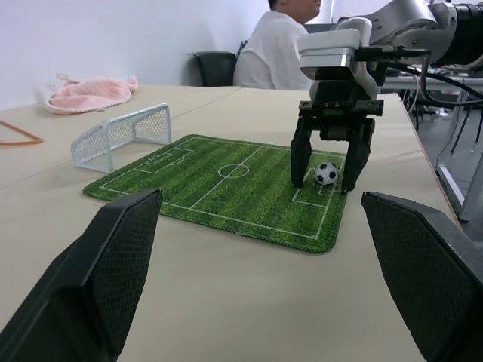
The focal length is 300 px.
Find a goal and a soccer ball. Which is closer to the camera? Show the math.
Goal: pixel (153, 126), depth ≈ 41.2 cm
Soccer ball: pixel (327, 171), depth ≈ 27.3 cm
Comparison: 27.3 < 41.2
Closer: soccer ball
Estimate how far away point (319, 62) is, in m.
0.233
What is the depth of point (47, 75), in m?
0.719
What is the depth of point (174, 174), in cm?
31.3
